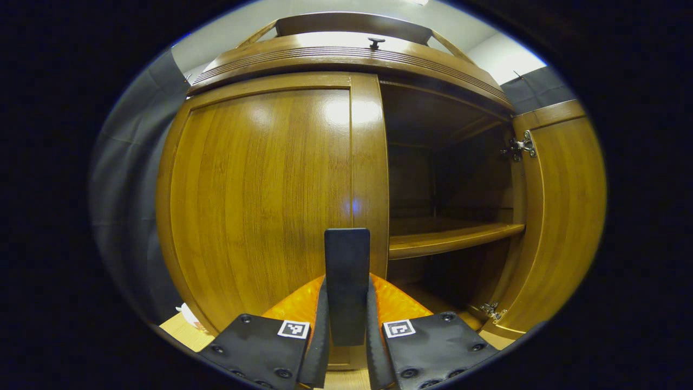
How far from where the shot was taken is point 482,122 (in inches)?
8.63

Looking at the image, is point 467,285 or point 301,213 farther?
point 467,285

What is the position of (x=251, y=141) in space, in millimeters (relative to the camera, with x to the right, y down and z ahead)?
(-92, -64, 144)

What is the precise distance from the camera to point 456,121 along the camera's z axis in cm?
24.9

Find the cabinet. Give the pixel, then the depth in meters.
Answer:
(260, 189), 0.147 meters

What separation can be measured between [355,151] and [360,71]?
130 mm

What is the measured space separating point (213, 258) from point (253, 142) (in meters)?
0.15

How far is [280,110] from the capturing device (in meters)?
0.15

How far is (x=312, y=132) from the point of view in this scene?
0.500 ft

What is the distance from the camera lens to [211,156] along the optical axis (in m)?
0.14

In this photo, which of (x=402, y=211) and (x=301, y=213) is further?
(x=402, y=211)

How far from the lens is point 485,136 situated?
26.0 cm

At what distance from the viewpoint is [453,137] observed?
0.34 m

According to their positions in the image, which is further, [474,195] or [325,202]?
[474,195]

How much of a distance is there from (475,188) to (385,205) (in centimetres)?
32.4

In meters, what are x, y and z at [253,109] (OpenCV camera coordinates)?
(-0.099, -0.108, 0.144)

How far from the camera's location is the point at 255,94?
0.472 feet

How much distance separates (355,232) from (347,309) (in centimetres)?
6.8
